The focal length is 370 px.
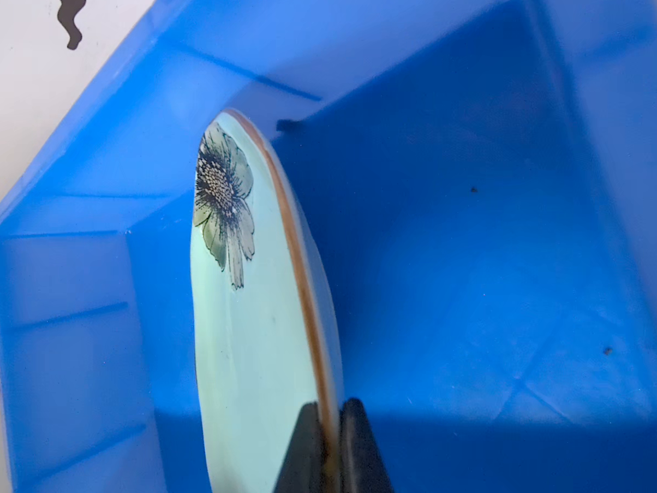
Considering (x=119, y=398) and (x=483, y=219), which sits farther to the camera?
(x=119, y=398)

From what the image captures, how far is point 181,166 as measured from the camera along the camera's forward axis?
23.0cm

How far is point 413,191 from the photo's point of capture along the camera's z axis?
0.547 ft

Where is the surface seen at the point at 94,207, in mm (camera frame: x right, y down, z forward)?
(-167, -27, 263)

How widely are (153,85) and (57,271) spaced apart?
8.50 inches

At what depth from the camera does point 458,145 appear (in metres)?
0.152

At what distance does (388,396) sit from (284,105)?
145 millimetres

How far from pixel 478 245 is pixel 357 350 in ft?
0.271

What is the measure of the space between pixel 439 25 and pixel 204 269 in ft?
0.512

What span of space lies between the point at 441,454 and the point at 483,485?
1.9 cm

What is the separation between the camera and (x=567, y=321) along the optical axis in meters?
0.135

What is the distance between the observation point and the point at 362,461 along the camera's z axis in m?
0.075

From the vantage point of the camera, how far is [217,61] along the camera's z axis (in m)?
0.142

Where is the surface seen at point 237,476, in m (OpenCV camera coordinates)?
(-0.043, 0.101, 0.183)

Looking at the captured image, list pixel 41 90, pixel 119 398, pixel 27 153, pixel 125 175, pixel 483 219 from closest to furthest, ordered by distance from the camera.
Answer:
pixel 483 219 → pixel 125 175 → pixel 119 398 → pixel 41 90 → pixel 27 153

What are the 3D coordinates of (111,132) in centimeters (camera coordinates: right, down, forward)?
(-10.7, -5.3, 17.9)

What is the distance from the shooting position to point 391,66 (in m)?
0.165

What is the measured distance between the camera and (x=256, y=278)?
5.83 inches

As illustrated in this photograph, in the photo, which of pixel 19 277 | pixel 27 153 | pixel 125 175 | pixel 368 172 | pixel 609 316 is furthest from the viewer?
pixel 27 153

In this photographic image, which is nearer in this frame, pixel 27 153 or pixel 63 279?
pixel 63 279

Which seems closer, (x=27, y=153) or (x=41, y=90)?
(x=41, y=90)

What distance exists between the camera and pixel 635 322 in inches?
4.86

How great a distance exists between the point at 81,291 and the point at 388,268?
0.261m
